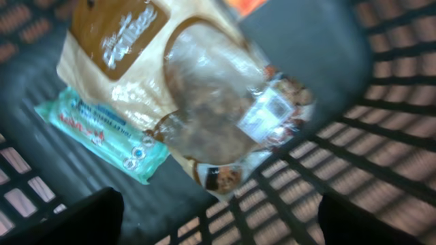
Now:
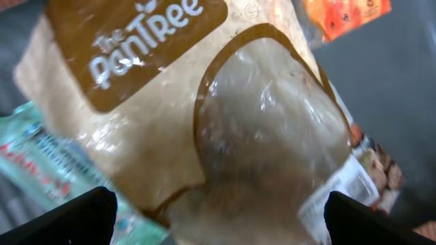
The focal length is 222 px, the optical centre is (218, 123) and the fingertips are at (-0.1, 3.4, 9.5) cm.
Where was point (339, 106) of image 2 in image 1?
[254, 56]
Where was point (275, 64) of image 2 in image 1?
[206, 38]
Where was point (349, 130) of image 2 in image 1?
[263, 70]
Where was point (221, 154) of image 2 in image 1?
[185, 95]
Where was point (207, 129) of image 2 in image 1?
[173, 81]
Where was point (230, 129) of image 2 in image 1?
[187, 80]
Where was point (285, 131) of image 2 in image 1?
[219, 76]
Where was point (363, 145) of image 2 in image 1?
[275, 79]
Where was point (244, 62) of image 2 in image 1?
[185, 40]
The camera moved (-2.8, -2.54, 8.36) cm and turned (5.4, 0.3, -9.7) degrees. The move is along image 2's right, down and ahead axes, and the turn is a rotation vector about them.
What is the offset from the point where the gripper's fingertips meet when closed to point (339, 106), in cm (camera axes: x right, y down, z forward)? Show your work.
Same point in image 1: (254, 56)
Lens distortion: small
With the camera's turn undone = (254, 56) rotated by (-5.4, -0.3, 9.7) degrees = (261, 85)
Disparity in x = 261 − 339 = -78 px
Pixels from centre = 261 − 218 = 43 px
Depth = (focal length × move right − pixels from centre × move ahead) ÷ disparity = (222 × (-2.8) − 43 × 8.36) ÷ (-78) = (-621.6 − 359.48) ÷ (-78) = -981.08 ÷ (-78) = 12.6 cm
Right of the camera = (x − centre x) × depth ÷ focal length = (339 − 218) × 12.6 ÷ 222 = 6.9 cm
Down from the camera = (y − centre y) × depth ÷ focal length = (106 − 123) × 12.6 ÷ 222 = -1.0 cm
From the fingertips = (right, down, depth) − fingertips = (6.9, -1.0, 12.6) − (-0.1, 3.4, 9.5) = (7.0, -4.4, 3.1) cm
Between the fingers? no
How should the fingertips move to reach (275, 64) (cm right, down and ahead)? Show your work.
Same point in image 1: (206, 38)
Lens distortion: small
With the camera's turn undone = (206, 38) rotated by (-5.4, -0.3, 9.7) degrees = (218, 60)
Disparity in x = 218 − 275 = -57 px
Pixels from centre = 218 − 218 = 0 px
Depth = (focal length × move right − pixels from centre × move ahead) ÷ disparity = (222 × (-2.8) − 0 × 8.36) ÷ (-57) = (-621.6 − 0) ÷ (-57) = -621.6 ÷ (-57) = 10.9 cm
Right of the camera = (x − centre x) × depth ÷ focal length = (275 − 218) × 10.9 ÷ 222 = 2.8 cm
Down from the camera = (y − centre y) × depth ÷ focal length = (64 − 123) × 10.9 ÷ 222 = -2.9 cm
From the fingertips = (right, down, depth) − fingertips = (2.8, -2.9, 10.9) − (-0.1, 3.4, 9.5) = (2.9, -6.3, 1.4) cm
Between the fingers? no
